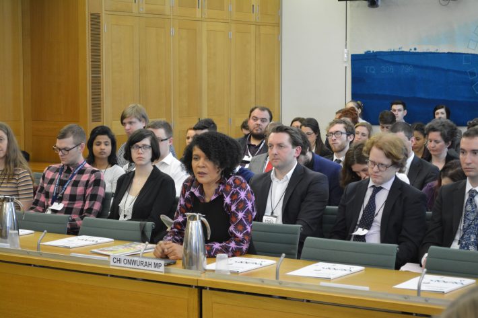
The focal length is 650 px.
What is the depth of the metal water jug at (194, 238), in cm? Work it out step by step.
Edge pixels: (200, 213), (193, 270)
True size ≈ 26.8 cm
Size in the image = √((200 - 193)² + (270 - 213)²) = 57 px
Distance from the camera = focal length · true size / size in the image = 650 · 26.8 / 57 = 305.6 cm
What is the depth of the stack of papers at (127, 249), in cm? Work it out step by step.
Edge pixels: (90, 252), (155, 246)
True size ≈ 35.7 cm
Size in the image = √((155 - 90)² + (252 - 246)²) = 65 px
Distance from the camera = focal length · true size / size in the image = 650 · 35.7 / 65 = 357.0 cm
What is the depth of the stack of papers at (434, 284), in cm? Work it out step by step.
Edge pixels: (393, 287), (475, 280)
True size ≈ 35.5 cm
Size in the image = √((475 - 393)² + (287 - 280)²) = 82 px
Distance from the camera = focal length · true size / size in the image = 650 · 35.5 / 82 = 281.4 cm
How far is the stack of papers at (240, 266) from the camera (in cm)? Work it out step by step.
Edge pixels: (205, 269), (275, 261)
True size ≈ 34.6 cm
Size in the image = √((275 - 205)² + (269 - 261)²) = 70 px
Distance from the camera = focal length · true size / size in the image = 650 · 34.6 / 70 = 321.3 cm
